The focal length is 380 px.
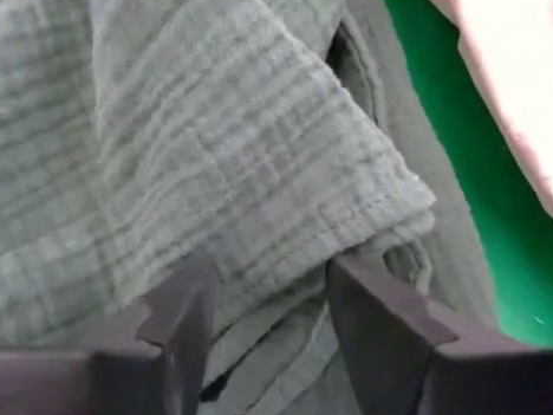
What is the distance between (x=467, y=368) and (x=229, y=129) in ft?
0.264

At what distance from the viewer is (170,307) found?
0.223ft

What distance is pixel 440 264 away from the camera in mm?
133

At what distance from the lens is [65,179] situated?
12.7 centimetres

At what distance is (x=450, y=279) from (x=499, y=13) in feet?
0.347

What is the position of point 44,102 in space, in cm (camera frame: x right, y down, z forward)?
(-8.1, -3.7, 12.5)

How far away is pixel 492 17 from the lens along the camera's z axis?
0.158 metres

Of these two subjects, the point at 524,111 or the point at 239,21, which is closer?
the point at 239,21

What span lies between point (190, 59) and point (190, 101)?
12 mm

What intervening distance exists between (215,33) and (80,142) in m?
0.063

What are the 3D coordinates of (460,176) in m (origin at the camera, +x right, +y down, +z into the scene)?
(0.085, -0.015, 0.189)

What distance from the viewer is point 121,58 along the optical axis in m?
0.118

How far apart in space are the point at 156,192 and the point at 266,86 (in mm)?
46

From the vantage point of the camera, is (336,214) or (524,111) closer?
(336,214)

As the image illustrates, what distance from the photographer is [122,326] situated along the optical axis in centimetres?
6.1

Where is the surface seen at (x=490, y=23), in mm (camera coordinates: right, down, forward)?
(83, -72, 158)

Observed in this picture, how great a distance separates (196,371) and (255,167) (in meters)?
0.056

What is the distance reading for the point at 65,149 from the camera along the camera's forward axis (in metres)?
0.129

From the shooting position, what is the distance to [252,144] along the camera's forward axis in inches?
4.29

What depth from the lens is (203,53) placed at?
0.111 metres

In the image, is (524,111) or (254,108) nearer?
(254,108)
